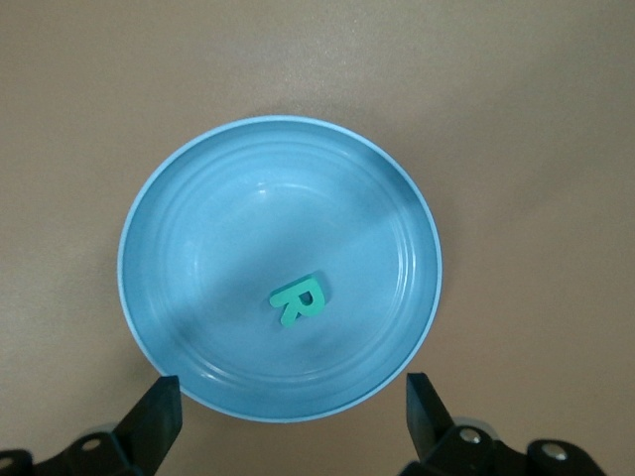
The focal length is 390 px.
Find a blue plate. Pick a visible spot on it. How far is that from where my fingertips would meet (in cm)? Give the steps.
Where the fingertips would meet: pixel (294, 379), depth ≈ 16.4 cm
Blue plate: pixel (279, 273), depth ≈ 25.6 cm
Ahead = object depth − fingertip depth = 25.6 − 16.4 = 9.2 cm
Right of the fingertips ≈ -1.6 cm
Down from the fingertips ≈ -3.7 cm
Straight-line distance = √(ahead² + right² + down²) = √(9.2² + (-1.6)² + (-3.7)²) = 10.0 cm
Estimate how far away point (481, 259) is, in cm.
26.7
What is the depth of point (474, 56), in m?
0.236
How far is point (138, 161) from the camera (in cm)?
23.8
